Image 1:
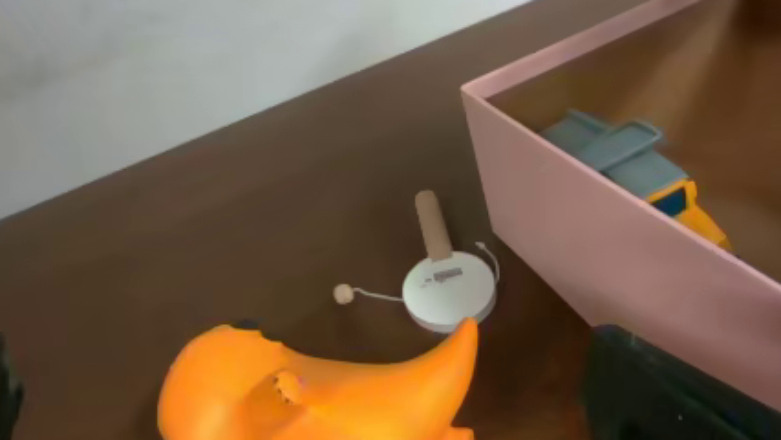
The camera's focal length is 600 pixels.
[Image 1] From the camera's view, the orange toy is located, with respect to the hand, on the left.
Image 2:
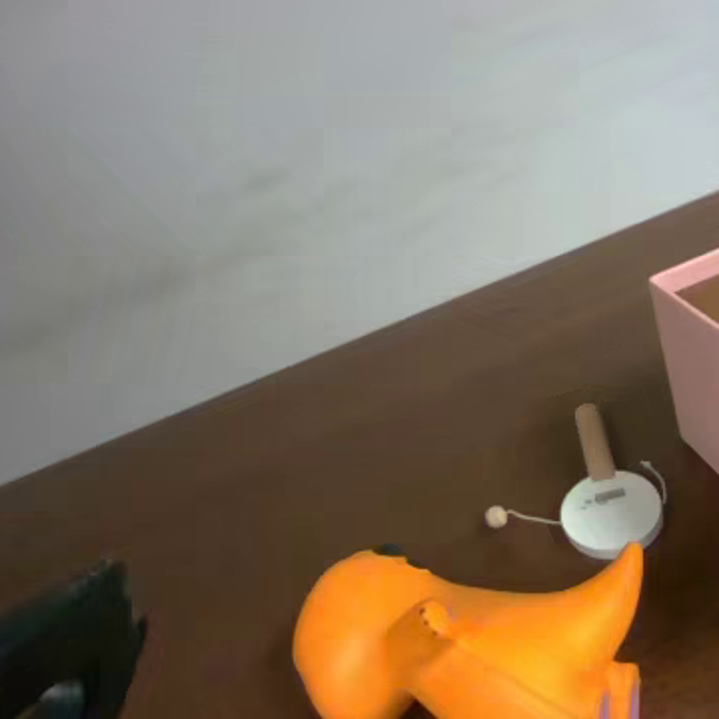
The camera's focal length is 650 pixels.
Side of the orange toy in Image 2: right.
